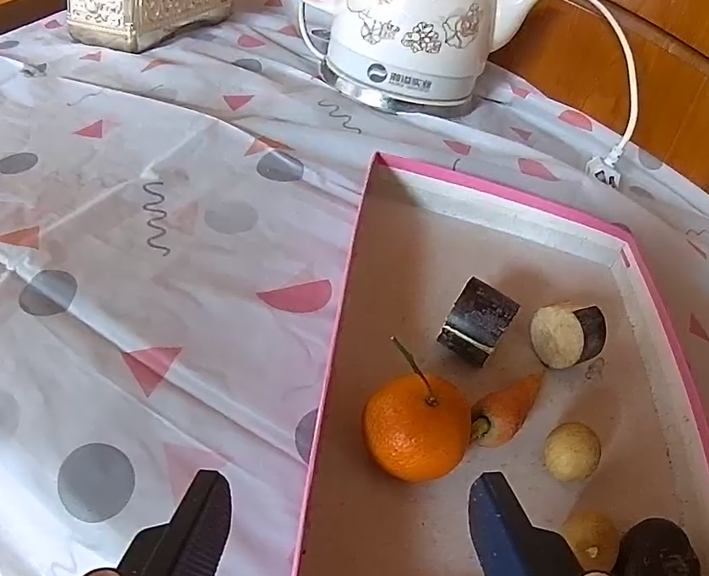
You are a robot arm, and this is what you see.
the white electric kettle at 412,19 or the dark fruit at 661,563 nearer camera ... dark fruit
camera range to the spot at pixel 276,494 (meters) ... 0.174
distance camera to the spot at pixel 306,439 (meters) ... 0.194
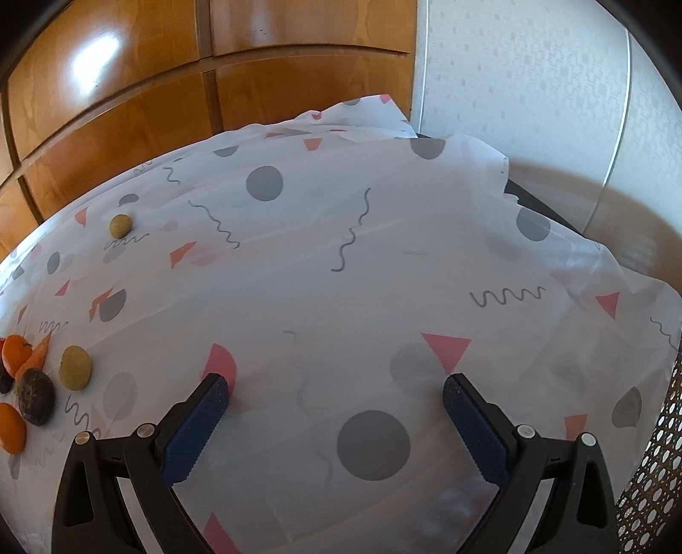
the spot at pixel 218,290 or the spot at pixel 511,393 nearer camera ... spot at pixel 511,393
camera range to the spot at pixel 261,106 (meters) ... 0.328
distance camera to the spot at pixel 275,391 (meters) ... 0.112
